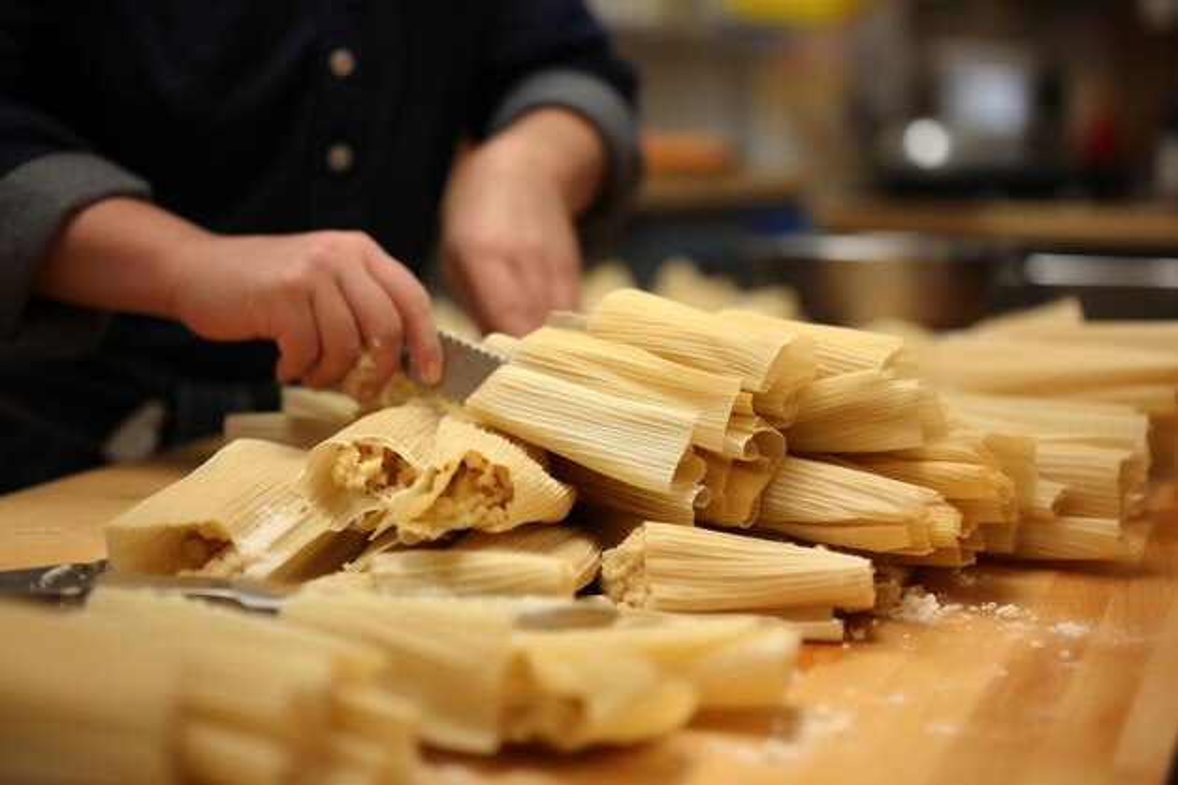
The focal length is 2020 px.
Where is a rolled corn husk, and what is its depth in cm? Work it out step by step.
Location: (729, 573)
Opposite edges: (603, 563), (870, 580)
Size in the image = √((870 - 603)² + (580 - 563)²) = 268 px
Physical size ≈ 14.4 cm
Distance = focal length · physical size / size in the image = 2020 · 14.4 / 268 = 108.5 cm
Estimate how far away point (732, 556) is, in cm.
109.0
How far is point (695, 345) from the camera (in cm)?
116.9
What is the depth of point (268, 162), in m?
1.570
